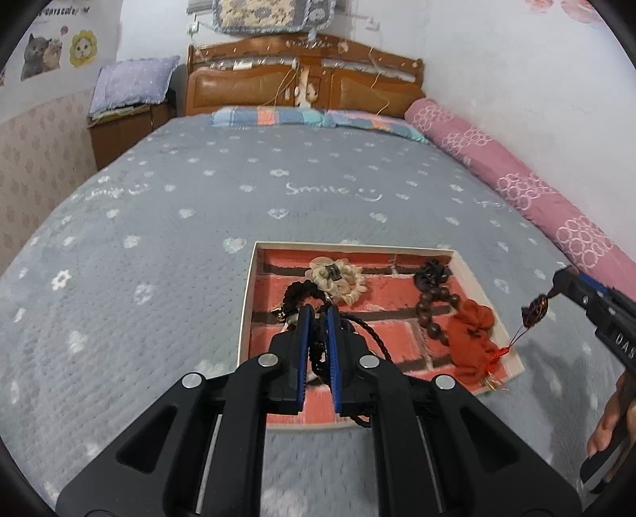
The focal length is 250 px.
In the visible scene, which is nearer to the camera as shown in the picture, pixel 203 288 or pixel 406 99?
pixel 203 288

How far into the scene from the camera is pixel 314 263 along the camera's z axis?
0.344 metres

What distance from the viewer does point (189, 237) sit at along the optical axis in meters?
0.380

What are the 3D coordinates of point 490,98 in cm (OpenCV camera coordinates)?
(98.1, -88.5, 92.4)

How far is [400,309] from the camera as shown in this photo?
0.312 meters

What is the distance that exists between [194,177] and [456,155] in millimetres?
1208

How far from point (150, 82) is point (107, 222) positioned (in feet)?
4.524

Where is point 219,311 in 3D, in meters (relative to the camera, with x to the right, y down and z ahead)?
(-0.120, 0.071, 0.278)

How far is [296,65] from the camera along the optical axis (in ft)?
4.389

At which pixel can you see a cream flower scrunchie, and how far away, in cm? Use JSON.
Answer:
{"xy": [338, 278], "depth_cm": 32.3}

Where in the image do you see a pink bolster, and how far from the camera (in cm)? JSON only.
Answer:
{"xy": [516, 175], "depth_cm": 75.0}

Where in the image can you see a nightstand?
[119, 127]

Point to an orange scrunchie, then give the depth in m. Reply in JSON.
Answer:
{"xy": [473, 330], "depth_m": 0.241}

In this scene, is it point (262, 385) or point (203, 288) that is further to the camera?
point (203, 288)

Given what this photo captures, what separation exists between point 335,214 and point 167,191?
406 mm

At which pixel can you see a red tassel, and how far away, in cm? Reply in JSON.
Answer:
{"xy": [516, 337], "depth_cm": 27.6}

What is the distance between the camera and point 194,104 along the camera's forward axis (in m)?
1.307

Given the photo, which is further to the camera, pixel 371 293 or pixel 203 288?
pixel 371 293

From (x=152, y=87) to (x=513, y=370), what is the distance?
6.468ft

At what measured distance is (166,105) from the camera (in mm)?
1221

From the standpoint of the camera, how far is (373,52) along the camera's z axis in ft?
4.423

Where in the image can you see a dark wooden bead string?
[432, 303]

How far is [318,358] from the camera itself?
4.28 inches
